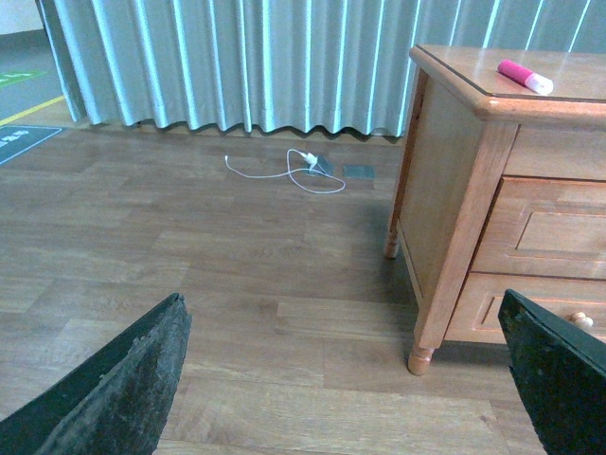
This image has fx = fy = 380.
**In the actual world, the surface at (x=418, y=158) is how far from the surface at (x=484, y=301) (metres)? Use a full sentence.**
Measured in 3D, the distance from the surface at (x=418, y=158) to the surface at (x=484, y=301) is 0.309 metres.

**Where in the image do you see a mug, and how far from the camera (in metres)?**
This photo doesn't show any mug.

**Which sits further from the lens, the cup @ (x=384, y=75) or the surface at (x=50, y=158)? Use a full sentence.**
I don't see the cup anywhere in the frame.

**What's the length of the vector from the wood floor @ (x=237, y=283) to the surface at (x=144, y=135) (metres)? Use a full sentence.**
The segment joining the wood floor @ (x=237, y=283) and the surface at (x=144, y=135) has a length of 1.143 metres.

